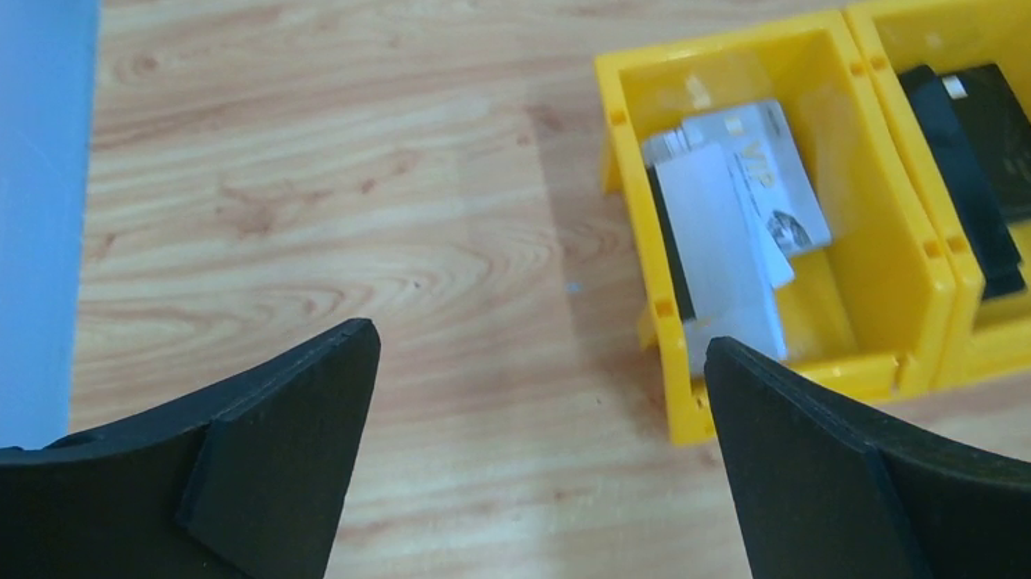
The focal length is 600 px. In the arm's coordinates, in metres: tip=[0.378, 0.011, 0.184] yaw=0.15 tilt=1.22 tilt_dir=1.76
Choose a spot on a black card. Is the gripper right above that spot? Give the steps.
Black card: at (1030, 190)
Going straight down, the gripper lands at: (563, 413)
Error right in the picture ≈ 0.238 m
Error up in the picture ≈ 0.110 m
Picture right, in the arm's axes = (cos(yaw), sin(yaw)) = (cos(0.15), sin(0.15)) = (0.989, 0.149)
Picture up, in the arm's axes = (-sin(yaw), cos(yaw)) = (-0.149, 0.989)
Move = error right × picture right + error up × picture up = 0.238 × (0.989, 0.149) + 0.110 × (-0.149, 0.989) = (0.219, 0.144) m
New position = tip + move = (0.378, 0.011) + (0.219, 0.144) = (0.597, 0.155) m
Distance to move = √(0.219² + 0.144²) = 0.262 m
Lined up (within 0.02 m)? 0.262 ≥ 0.02, so no
